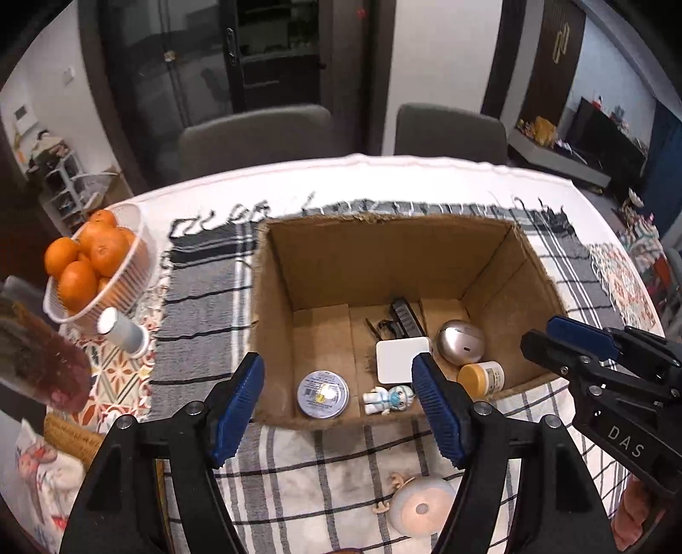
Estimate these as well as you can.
### Locate a silver dome and estimate the distance from the camera (cm).
460,347, 26 cm

### Say the depth of the spot at 372,372. Use cm. No need to be exact. Just the number.
27

### Can the camera see the round blue tin right now?
yes

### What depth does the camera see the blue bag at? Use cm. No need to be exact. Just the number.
not visible

### Estimate the camera's range to the spot at 269,365. Use cm. No need to be exact. Just the number.
16

